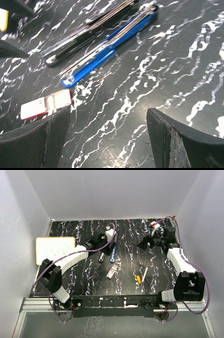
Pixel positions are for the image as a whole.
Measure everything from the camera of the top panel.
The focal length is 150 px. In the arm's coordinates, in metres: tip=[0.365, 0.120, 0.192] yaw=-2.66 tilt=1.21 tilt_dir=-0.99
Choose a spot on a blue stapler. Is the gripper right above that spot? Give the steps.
Blue stapler: at (105, 49)
Where the gripper would land: (133, 127)
Gap right in the image ~ -0.053 m
Gap up in the image ~ 0.175 m
Image right, in the arm's axes = (cos(yaw), sin(yaw)) = (cos(-2.66), sin(-2.66)) = (-0.886, -0.463)
Image up, in the arm's axes = (-sin(yaw), cos(yaw)) = (0.463, -0.886)
Move = gap right * image right + gap up * image up = -0.053 * (-0.886, -0.463) + 0.175 * (0.463, -0.886) = (0.128, -0.131) m
Target = tip + move = (0.365, 0.120) + (0.128, -0.131) = (0.493, -0.011) m
Distance to move = sqrt(0.128**2 + (-0.131)**2) = 0.183 m
Lined up (within 0.02 m)? 0.183 >= 0.02, so no
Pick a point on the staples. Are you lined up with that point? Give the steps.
Staples: at (47, 104)
Where the gripper would land: (133, 127)
Gap right in the image ~ -0.209 m
Gap up in the image ~ 0.061 m
Image right, in the arm's axes = (cos(yaw), sin(yaw)) = (cos(-2.66), sin(-2.66)) = (-0.886, -0.463)
Image up, in the arm's axes = (-sin(yaw), cos(yaw)) = (0.463, -0.886)
Move = gap right * image right + gap up * image up = -0.209 * (-0.886, -0.463) + 0.061 * (0.463, -0.886) = (0.213, 0.043) m
Target = tip + move = (0.365, 0.120) + (0.213, 0.043) = (0.578, 0.163) m
Distance to move = sqrt(0.213**2 + 0.043**2) = 0.217 m
Lined up (within 0.02 m)? 0.217 >= 0.02, so no
